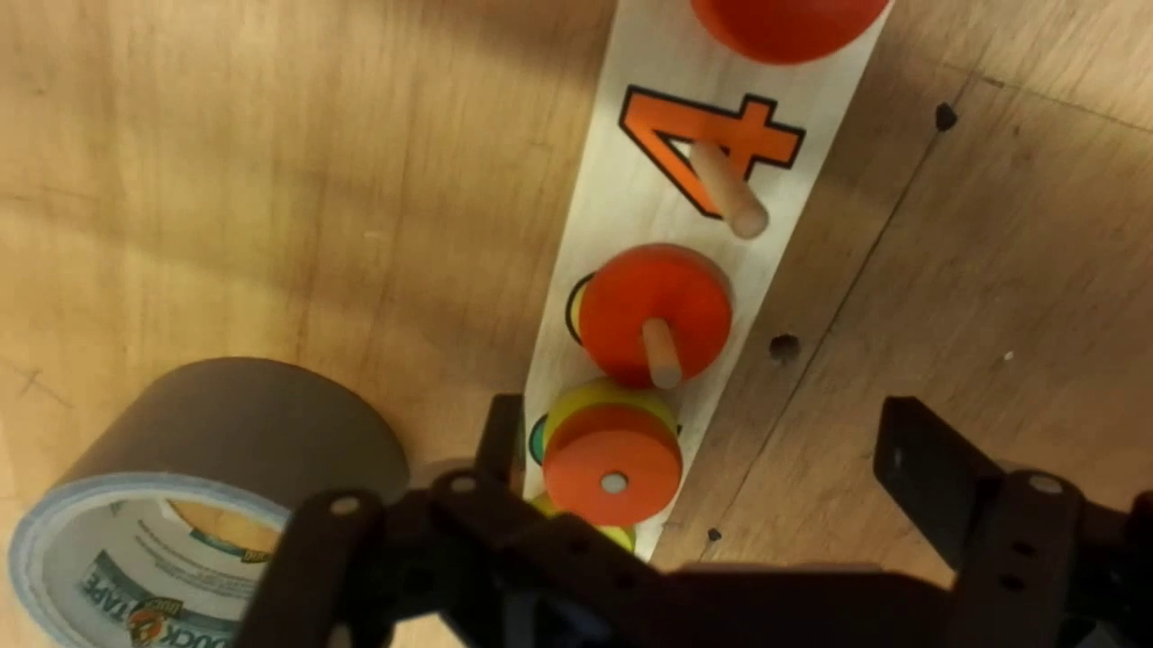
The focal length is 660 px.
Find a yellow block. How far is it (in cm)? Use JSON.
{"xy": [590, 392], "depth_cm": 17.9}
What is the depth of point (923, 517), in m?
0.139
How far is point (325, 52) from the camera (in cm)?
14.8
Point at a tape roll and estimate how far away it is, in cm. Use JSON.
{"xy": [243, 423], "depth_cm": 16.8}
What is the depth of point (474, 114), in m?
0.155
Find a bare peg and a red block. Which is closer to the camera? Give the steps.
Bare peg: at (726, 188), depth ≈ 13.5 cm
Red block: at (635, 297), depth ≈ 16.3 cm
Compare the depths: 13.5 < 16.3
Answer: bare peg
